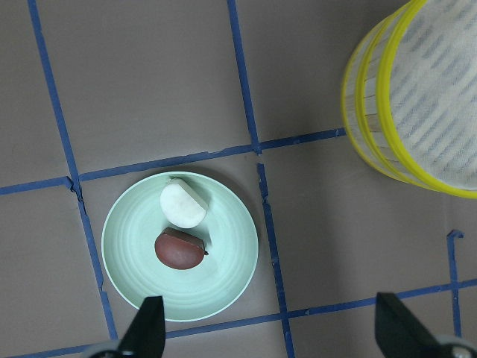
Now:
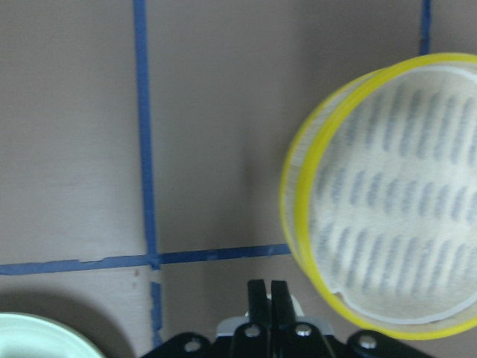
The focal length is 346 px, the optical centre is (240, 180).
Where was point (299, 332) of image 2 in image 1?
on the gripper
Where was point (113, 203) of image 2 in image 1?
[227, 110]
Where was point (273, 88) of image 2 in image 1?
[327, 16]
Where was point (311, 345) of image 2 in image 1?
on the gripper
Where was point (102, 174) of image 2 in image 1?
[218, 91]
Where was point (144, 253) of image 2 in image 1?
[250, 143]
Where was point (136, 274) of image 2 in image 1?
[245, 159]
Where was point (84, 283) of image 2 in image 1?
[213, 167]
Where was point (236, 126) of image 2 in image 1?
[304, 46]
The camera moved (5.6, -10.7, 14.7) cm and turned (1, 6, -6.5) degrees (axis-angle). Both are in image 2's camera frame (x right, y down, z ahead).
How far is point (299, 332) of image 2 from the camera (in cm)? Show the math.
In image 1: it moves with the camera, so can't triangulate
Depth by eye ≈ 11.3 cm
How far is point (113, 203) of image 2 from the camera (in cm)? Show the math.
In image 1: (227, 110)
Lens distortion: small
Without the rotation = (227, 110) rotated by (-1, -6, 6.5) degrees = (198, 113)
Disparity in y = 113 − 203 = -90 px
Pixels from centre = 113 − 180 = -67 px
Depth = (focal length × move down − pixels from centre × move ahead) ÷ disparity = (346 × (-10.7) − (-67) × 14.7) ÷ (-90) = (-3702.2 − (-984.9)) ÷ (-90) = -2717.3 ÷ (-90) = 30.2 cm
